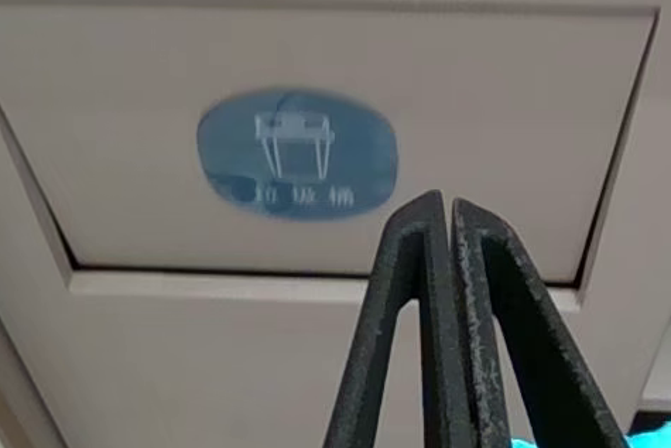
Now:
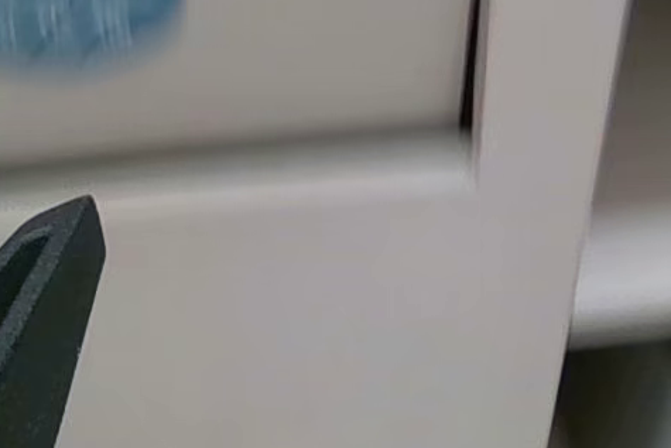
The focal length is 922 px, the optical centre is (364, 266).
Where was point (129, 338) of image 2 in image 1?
[311, 378]
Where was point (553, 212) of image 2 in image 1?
[631, 343]
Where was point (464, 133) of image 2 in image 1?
[574, 290]
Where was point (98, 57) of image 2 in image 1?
[327, 214]
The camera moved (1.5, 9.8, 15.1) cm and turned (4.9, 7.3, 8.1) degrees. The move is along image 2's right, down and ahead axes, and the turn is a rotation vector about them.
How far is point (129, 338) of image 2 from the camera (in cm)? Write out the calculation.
In image 1: (311, 378)
Lens distortion: small
Without the rotation = (311, 378) rotated by (-4.9, -7.3, -8.1) degrees = (213, 476)
Parallax in y = 476 - 338 = 138 px
Pixels from centre = 476 - 266 = 210 px
Depth = (focal length * move down - pixels from centre * move ahead) / parallax = (922 * 9.8 - 210 * 15.1) / 138 = (9035.6 - 3171) / 138 = 5864.6 / 138 = 42.5 cm
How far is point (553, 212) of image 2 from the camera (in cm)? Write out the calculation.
In image 1: (631, 343)
Lens distortion: small
Without the rotation = (631, 343) rotated by (-4.9, -7.3, -8.1) degrees = (523, 390)
Parallax in y = 390 - 212 = 178 px
Pixels from centre = 390 - 266 = 124 px
Depth = (focal length * move down - pixels from centre * move ahead) / parallax = (922 * 9.8 - 124 * 15.1) / 178 = (9035.6 - 1872.4) / 178 = 7163.2 / 178 = 40.2 cm
